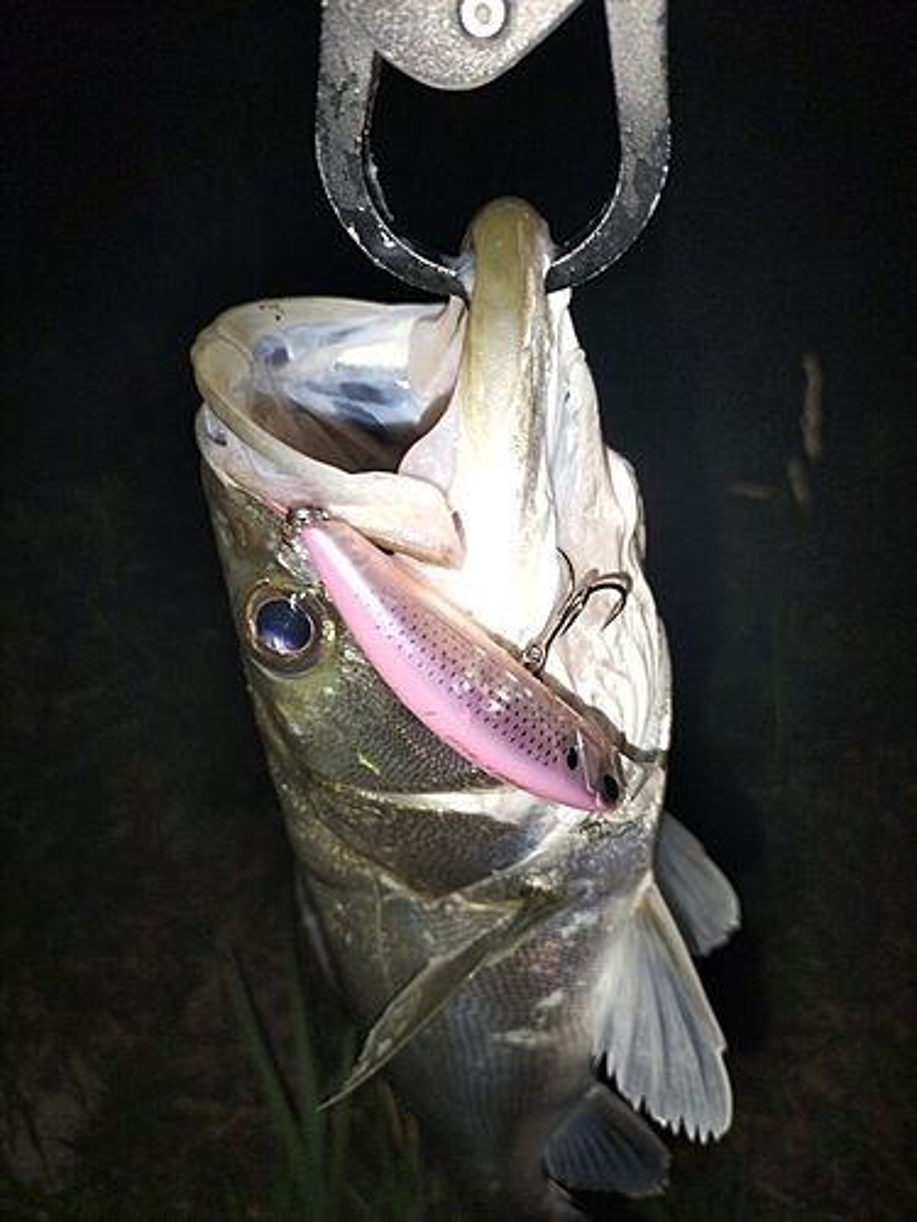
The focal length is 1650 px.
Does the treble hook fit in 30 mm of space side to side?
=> yes
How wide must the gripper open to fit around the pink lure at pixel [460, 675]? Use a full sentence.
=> Edge to edge, the pink lure at pixel [460, 675] spans 22 mm.
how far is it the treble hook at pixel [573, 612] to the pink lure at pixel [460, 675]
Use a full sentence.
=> The vector from the treble hook at pixel [573, 612] to the pink lure at pixel [460, 675] has a length of 38 mm.
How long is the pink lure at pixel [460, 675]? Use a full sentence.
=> Taking its longest dimension, the pink lure at pixel [460, 675] measures about 87 mm.
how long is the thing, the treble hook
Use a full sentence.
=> The span of the treble hook along its longest direction is 28 mm.
